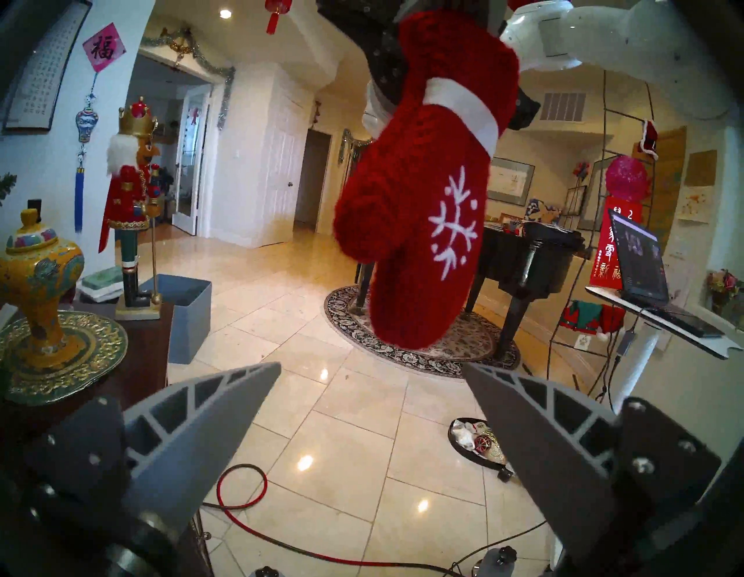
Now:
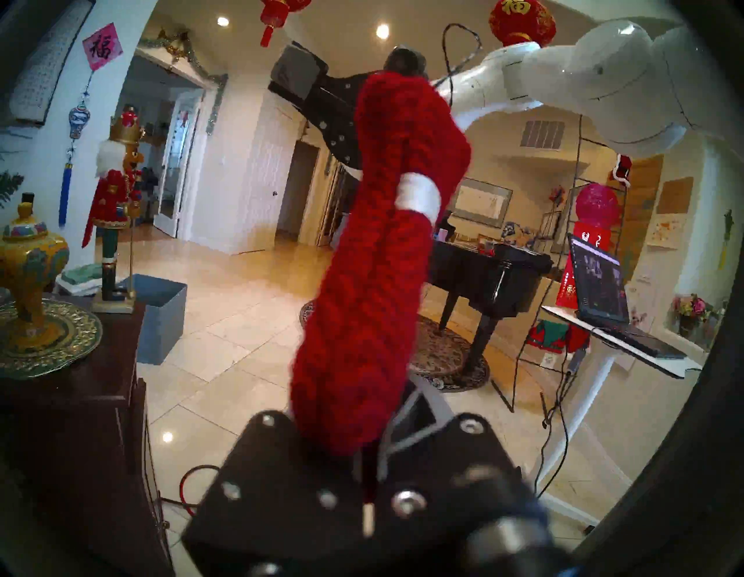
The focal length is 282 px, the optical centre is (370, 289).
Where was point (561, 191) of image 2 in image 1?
[585, 165]
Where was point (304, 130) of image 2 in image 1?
[315, 117]
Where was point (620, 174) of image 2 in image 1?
[647, 146]
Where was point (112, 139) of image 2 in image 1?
[122, 132]
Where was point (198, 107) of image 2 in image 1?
[207, 102]
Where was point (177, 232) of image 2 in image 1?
[197, 229]
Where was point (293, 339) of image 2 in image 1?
[321, 329]
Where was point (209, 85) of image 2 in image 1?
[217, 80]
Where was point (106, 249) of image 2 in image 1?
[125, 252]
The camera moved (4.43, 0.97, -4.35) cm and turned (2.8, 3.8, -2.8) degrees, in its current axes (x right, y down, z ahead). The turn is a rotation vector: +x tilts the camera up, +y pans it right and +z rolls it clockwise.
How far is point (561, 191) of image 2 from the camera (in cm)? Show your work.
Same point in image 1: (585, 165)
Lens distortion: too large to triangulate
Depth ~ 315.5 cm
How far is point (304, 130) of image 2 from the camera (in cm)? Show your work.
Same point in image 1: (315, 117)
Lens distortion: too large to triangulate
Depth ~ 458.2 cm
